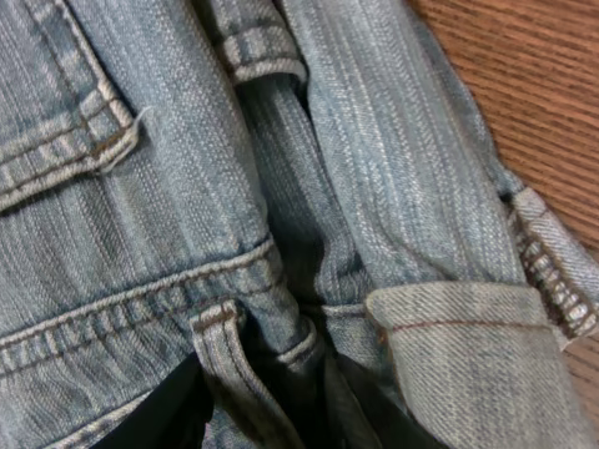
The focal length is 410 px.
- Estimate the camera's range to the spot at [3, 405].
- 10.8 cm
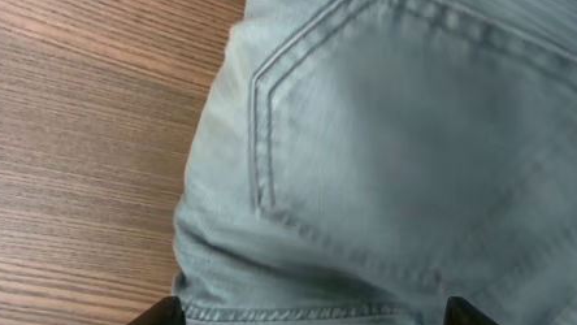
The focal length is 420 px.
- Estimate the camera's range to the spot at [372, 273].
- 27.5 cm
